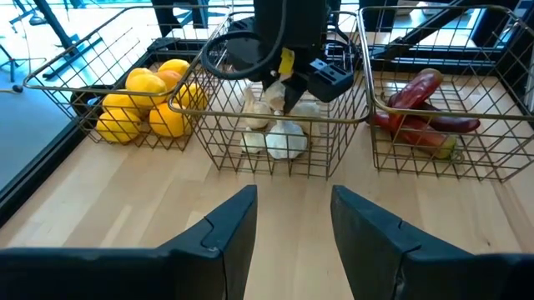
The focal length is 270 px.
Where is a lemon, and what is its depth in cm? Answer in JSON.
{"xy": [119, 123], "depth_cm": 41.1}
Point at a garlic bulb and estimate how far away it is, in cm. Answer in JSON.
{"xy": [289, 145], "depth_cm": 37.1}
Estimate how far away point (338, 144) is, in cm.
36.4
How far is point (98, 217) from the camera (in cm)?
34.4
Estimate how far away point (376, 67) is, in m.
0.53
